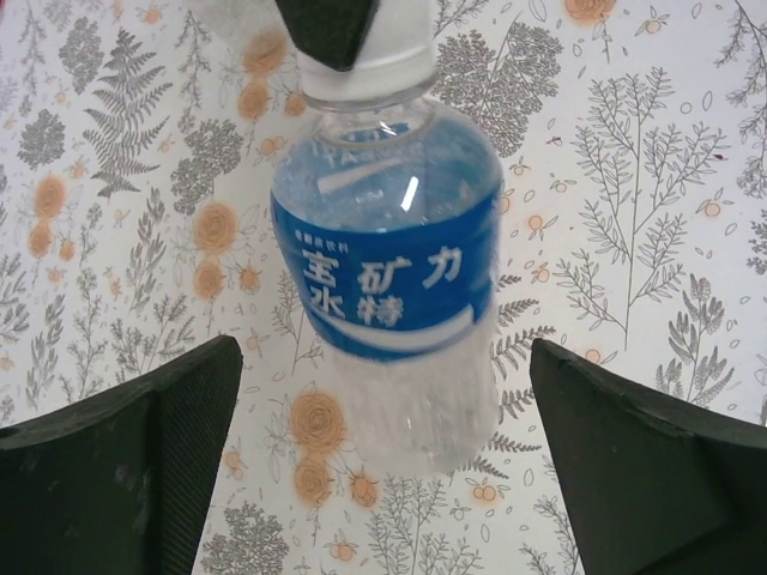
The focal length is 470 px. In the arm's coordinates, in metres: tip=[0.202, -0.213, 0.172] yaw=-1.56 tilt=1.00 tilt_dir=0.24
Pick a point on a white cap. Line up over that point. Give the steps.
White cap: pixel (396, 60)
Where the gripper would land: (470, 339)
Offset right in the picture ≈ 0.022 m (measured parallel to the ground, though from here the point appears left of the landing spot)
Offset up in the picture ≈ 0.063 m
Picture right, in the arm's axes = (cos(yaw), sin(yaw)) = (cos(-1.56), sin(-1.56)) = (0.011, -1.000)
Picture up, in the arm's axes = (-sin(yaw), cos(yaw)) = (1.000, 0.011)
Move = offset right × picture right + offset up × picture up = 0.022 × (0.011, -1.000) + 0.063 × (1.000, 0.011) = (0.063, -0.021) m
Target = tip + move = (0.202, -0.213) + (0.063, -0.021) = (0.265, -0.234) m
Distance to move = √(0.063² + (-0.021)²) = 0.066 m
Lined up already (within 0.02 m)? 0.066 ≥ 0.02, so no
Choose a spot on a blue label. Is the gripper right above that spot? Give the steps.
Blue label: pixel (398, 294)
Where the gripper would land: (470, 339)
Offset right in the picture ≈ 0.015 m (measured parallel to the ground, though from here the point appears left of the landing spot)
Offset up in the picture ≈ 0.015 m
Picture right, in the arm's axes = (cos(yaw), sin(yaw)) = (cos(-1.56), sin(-1.56)) = (0.011, -1.000)
Picture up, in the arm's axes = (-sin(yaw), cos(yaw)) = (1.000, 0.011)
Move = offset right × picture right + offset up × picture up = 0.015 × (0.011, -1.000) + 0.015 × (1.000, 0.011) = (0.015, -0.015) m
Target = tip + move = (0.202, -0.213) + (0.015, -0.015) = (0.217, -0.228) m
Distance to move = √(0.015² + (-0.015)²) = 0.021 m
Lined up (within 0.02 m)? 0.021 ≥ 0.02, so no
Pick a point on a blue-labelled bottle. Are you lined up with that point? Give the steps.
Blue-labelled bottle: pixel (387, 188)
Where the gripper would land: (470, 339)
Offset right in the picture ≈ 0.016 m (measured parallel to the ground, though from here the point appears left of the landing spot)
Offset up in the picture ≈ 0.037 m
Picture right, in the arm's axes = (cos(yaw), sin(yaw)) = (cos(-1.56), sin(-1.56)) = (0.011, -1.000)
Picture up, in the arm's axes = (-sin(yaw), cos(yaw)) = (1.000, 0.011)
Move = offset right × picture right + offset up × picture up = 0.016 × (0.011, -1.000) + 0.037 × (1.000, 0.011) = (0.037, -0.016) m
Target = tip + move = (0.202, -0.213) + (0.037, -0.016) = (0.239, -0.229) m
Distance to move = √(0.037² + (-0.016)²) = 0.040 m
Lined up (within 0.02 m)? 0.040 ≥ 0.02, so no
